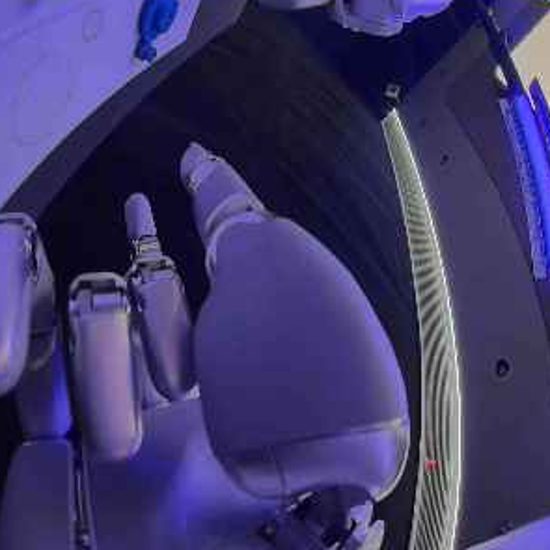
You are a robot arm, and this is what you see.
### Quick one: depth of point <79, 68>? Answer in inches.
5.1 inches

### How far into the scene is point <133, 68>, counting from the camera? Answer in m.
0.219 metres

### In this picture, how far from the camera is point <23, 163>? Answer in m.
0.119 metres

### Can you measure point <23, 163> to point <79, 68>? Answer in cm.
7.9 centimetres

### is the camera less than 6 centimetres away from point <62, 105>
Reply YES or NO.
NO

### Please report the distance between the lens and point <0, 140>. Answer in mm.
84 millimetres

